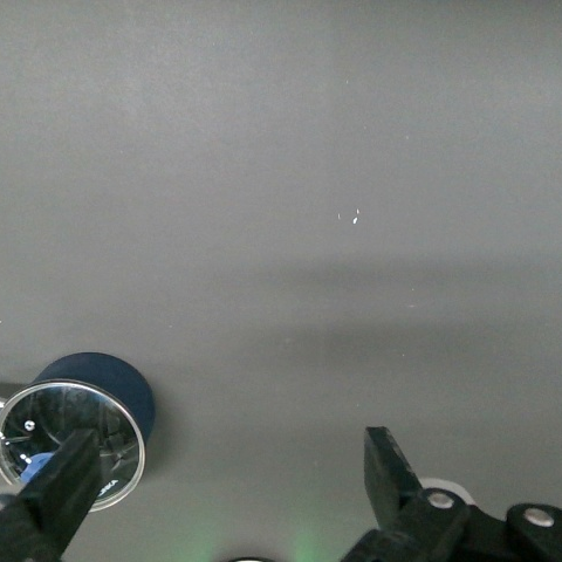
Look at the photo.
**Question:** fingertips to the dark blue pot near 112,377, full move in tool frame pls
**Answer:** 6.6 inches to the left, 3.1 inches down and 14.5 inches forward

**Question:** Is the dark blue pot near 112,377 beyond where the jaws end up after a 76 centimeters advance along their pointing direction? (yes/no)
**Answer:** no

